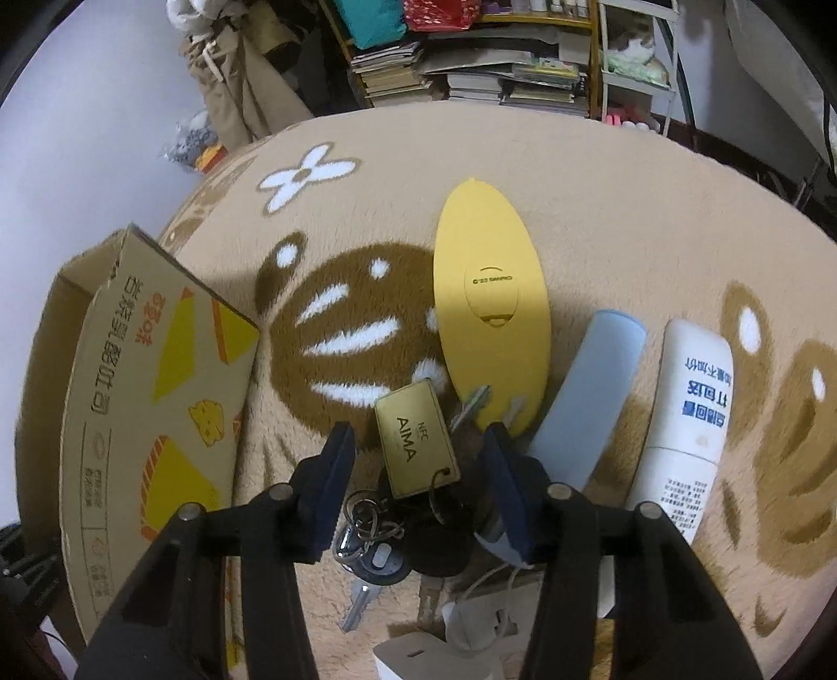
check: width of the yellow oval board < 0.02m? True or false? false
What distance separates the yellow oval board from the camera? around 0.15m
